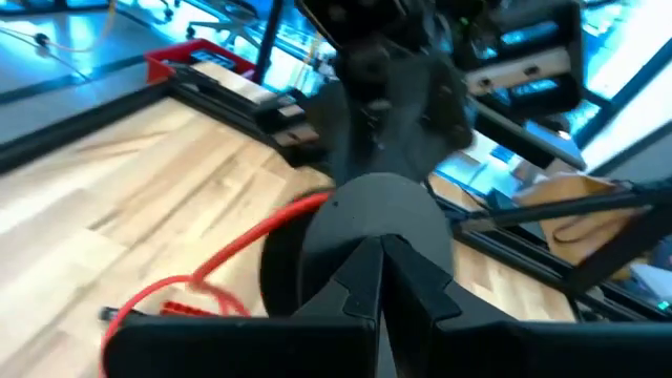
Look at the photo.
Pixel x=529, y=301 sits 0.51 m from the camera.
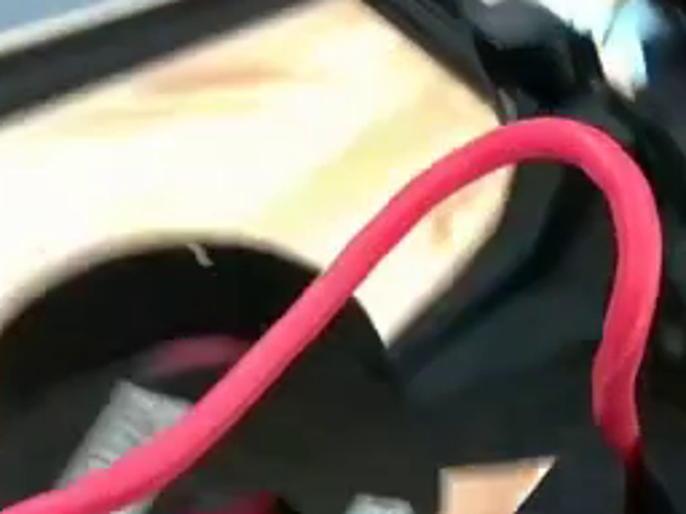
Pixel x=585, y=266 sits 0.15 m from the camera.
